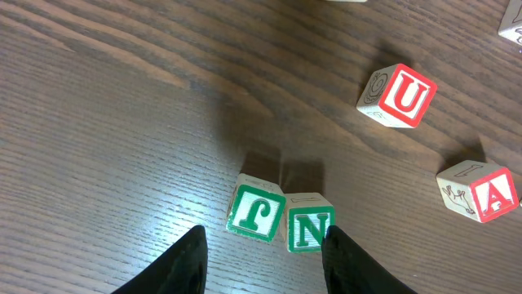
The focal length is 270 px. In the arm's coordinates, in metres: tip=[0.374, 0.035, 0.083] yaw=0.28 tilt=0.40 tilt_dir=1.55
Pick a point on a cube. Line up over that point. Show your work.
Cube: pixel (258, 201)
Spot straight below the gripper: (248, 197)
Error right in the picture ~ 0.005 m
Error up in the picture ~ -0.003 m
Picture right, in the arm's axes = (cos(yaw), sin(yaw)) = (cos(0.28), sin(0.28)) = (0.961, 0.276)
Picture up, in the arm's axes = (-sin(yaw), cos(yaw)) = (-0.276, 0.961)
Move = error right * picture right + error up * picture up = 0.005 * (0.961, 0.276) + (-0.003) * (-0.276, 0.961) = (0.006, -0.002) m
Goal = tip + move = (0.374, 0.035) + (0.006, -0.002) = (0.380, 0.033) m
Length of the move = sqrt(0.006**2 + (-0.002)**2) = 0.006 m
Lined up before the move (within 0.02 m)? 0.006 < 0.02, so yes
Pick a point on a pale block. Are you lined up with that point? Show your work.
Pale block: pixel (506, 29)
Spot straight below the gripper: (248, 197)
Error right in the picture ~ 0.187 m
Error up in the picture ~ 0.113 m
Picture right, in the arm's axes = (cos(yaw), sin(yaw)) = (cos(0.28), sin(0.28)) = (0.961, 0.276)
Picture up, in the arm's axes = (-sin(yaw), cos(yaw)) = (-0.276, 0.961)
Move = error right * picture right + error up * picture up = 0.187 * (0.961, 0.276) + 0.113 * (-0.276, 0.961) = (0.149, 0.160) m
Goal = tip + move = (0.374, 0.035) + (0.149, 0.160) = (0.523, 0.195) m
Length of the move = sqrt(0.149**2 + 0.160**2) = 0.219 m
Lined up (within 0.02 m)? 0.219 >= 0.02, so no
